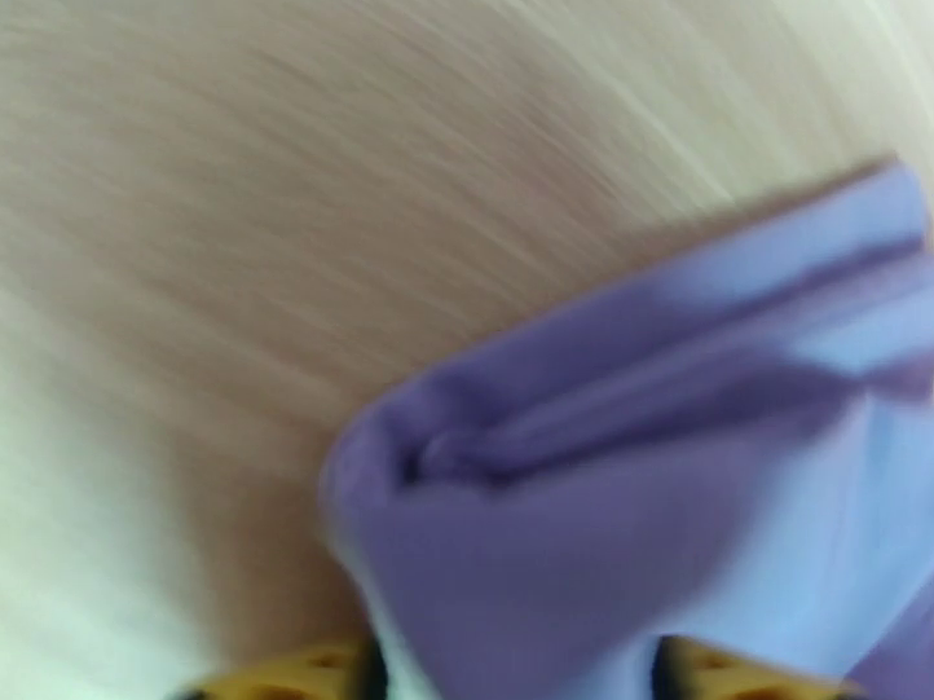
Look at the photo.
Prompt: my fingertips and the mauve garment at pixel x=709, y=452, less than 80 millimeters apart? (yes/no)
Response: Yes.

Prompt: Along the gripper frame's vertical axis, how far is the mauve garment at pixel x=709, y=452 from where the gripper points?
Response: Up by 27 millimeters.

